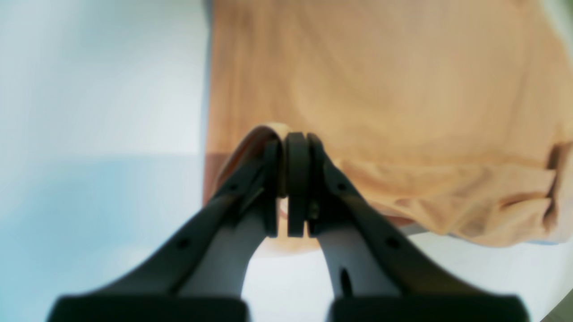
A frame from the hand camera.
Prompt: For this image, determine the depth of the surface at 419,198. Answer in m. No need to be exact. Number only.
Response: 0.23

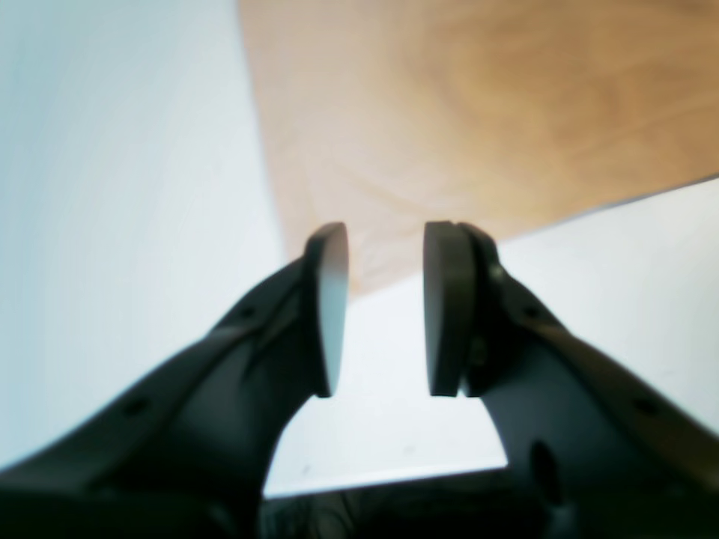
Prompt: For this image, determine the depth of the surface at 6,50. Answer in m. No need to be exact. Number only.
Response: 0.37

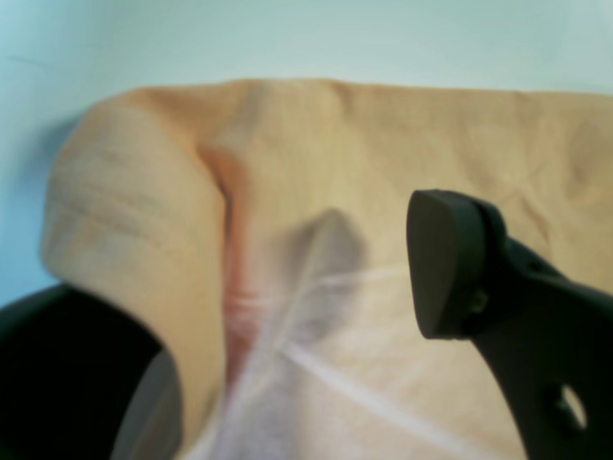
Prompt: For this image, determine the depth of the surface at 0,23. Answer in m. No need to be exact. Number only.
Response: 0.11

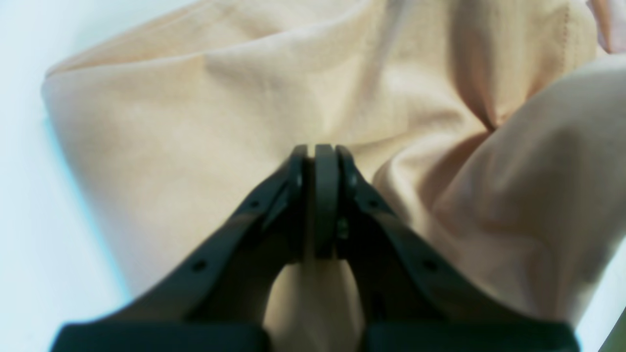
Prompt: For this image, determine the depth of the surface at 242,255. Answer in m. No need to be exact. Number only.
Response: 0.07

